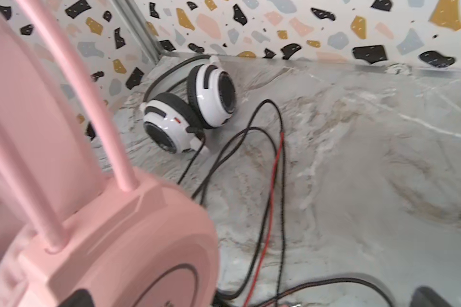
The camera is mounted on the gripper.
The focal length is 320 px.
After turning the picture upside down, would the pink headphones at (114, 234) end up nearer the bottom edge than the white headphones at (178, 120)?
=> no
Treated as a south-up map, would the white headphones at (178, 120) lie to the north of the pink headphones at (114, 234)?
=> no
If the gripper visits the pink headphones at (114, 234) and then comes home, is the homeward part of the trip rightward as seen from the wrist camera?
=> yes
